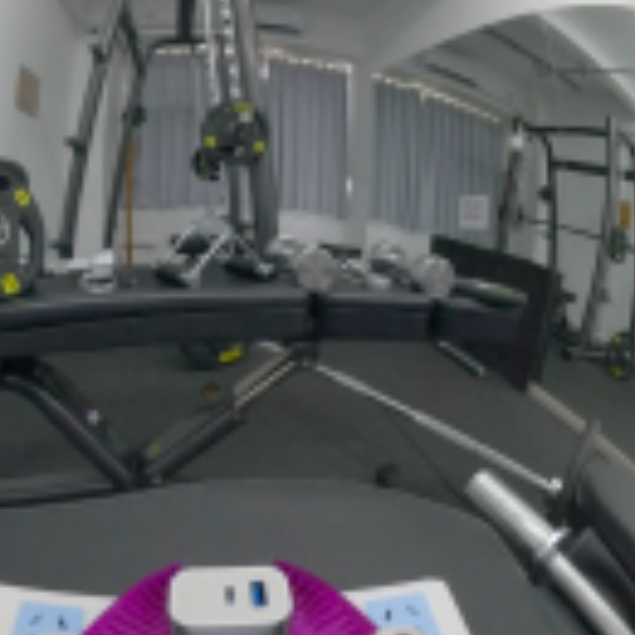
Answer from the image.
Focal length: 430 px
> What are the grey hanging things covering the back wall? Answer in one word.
Curtains
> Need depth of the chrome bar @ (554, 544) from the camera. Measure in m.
0.32 metres
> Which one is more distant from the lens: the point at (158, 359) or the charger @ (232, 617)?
the point at (158, 359)
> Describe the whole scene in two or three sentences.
This is a gym with a dark floor, a padded black bench across the middle, and dumbbells, weight plates and metal racks behind it. Grey curtains hang along the back wall, and more equipment stands on the right. In the foreground, a white block with USB ports sits in front of something ribbed and purple, with white pieces bearing light blue socket panels on either side.
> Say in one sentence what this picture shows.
It shows a gym room with a black padded bench and exercise equipment, seen from behind a white USB charger and a purple ribbed object at the bottom edge.
